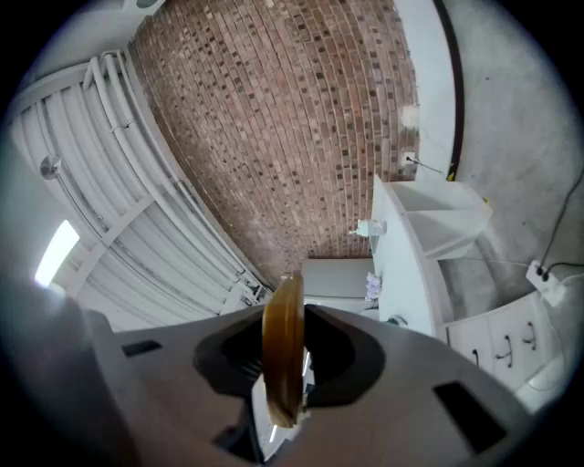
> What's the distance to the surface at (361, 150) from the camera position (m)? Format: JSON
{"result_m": 0.852}
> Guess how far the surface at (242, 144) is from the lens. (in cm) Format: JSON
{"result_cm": 98.3}
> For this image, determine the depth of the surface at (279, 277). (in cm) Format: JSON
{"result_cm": 253.2}
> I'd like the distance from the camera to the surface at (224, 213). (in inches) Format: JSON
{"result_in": 63.9}
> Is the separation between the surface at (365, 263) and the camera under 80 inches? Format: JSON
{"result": true}
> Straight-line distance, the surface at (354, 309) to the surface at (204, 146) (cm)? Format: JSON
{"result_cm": 228.0}
